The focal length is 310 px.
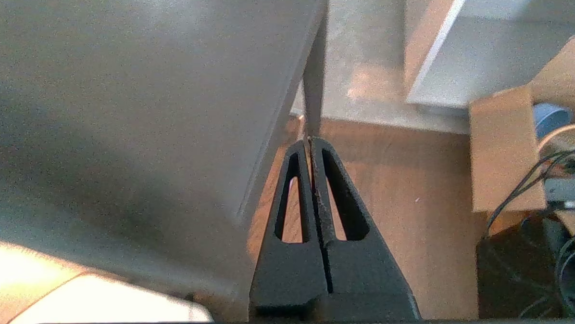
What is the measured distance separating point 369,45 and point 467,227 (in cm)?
67.7

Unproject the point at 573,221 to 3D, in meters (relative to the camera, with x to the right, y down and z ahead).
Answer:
(0.502, 0.105, 0.529)

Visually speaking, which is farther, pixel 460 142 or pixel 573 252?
pixel 460 142

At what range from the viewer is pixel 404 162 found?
0.885m

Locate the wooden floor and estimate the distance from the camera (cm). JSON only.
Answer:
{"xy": [400, 202], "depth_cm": 83.9}

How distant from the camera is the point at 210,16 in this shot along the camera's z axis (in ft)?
1.148

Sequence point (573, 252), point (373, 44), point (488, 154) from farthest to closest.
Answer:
point (373, 44) → point (488, 154) → point (573, 252)

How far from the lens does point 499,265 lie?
650 mm

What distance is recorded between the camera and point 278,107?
0.956 ft

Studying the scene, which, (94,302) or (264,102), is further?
(94,302)

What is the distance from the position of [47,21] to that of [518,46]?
108.7 cm

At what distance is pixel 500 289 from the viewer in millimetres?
631

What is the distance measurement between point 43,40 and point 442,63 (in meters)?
0.905

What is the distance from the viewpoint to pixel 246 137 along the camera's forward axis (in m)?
0.277

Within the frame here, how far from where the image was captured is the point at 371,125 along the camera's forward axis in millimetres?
939

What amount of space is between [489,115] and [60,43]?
825mm

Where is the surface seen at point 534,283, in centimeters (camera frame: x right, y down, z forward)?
(43.9, 21.5, 53.5)

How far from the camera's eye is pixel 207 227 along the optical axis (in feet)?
0.784
